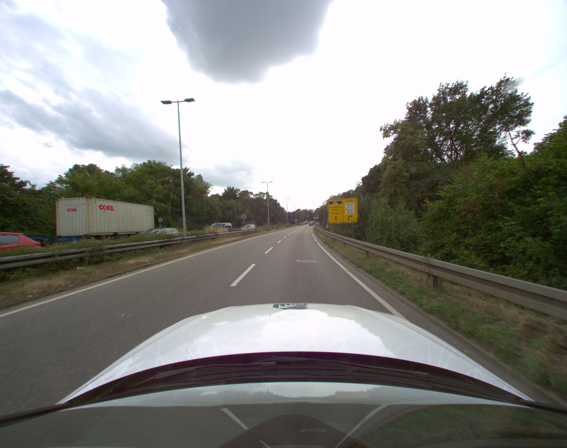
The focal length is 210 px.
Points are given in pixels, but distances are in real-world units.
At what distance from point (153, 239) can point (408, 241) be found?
46.7 ft

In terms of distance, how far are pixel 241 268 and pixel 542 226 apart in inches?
343

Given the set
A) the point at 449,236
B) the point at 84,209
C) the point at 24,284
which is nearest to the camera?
the point at 24,284

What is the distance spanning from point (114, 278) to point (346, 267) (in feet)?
23.9

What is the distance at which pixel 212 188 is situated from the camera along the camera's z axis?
6070 centimetres

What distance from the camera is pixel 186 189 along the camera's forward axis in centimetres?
4271

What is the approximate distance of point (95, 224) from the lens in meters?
14.8

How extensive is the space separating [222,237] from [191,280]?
14.9 meters

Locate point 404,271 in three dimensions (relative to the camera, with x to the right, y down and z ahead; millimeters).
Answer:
(3220, 1314, 5835)

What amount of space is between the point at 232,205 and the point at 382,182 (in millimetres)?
48771

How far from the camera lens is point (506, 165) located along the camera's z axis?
724 centimetres

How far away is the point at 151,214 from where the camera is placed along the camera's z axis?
20.0 meters

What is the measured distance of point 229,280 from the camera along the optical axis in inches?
231

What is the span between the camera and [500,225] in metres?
6.27

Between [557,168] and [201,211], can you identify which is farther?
[201,211]

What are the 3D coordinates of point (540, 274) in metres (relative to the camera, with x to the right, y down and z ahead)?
(6.51, 1.30, 5.46)

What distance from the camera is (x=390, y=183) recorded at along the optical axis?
74.3 feet

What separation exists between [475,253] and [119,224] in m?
21.8

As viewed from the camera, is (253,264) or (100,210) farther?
(100,210)

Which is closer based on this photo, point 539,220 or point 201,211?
point 539,220

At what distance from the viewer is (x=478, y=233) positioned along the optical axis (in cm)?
766

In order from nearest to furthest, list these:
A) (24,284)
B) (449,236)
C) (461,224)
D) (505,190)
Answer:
1. (24,284)
2. (505,190)
3. (461,224)
4. (449,236)

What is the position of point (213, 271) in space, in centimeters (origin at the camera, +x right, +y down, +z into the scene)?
(-242, 158, 698)
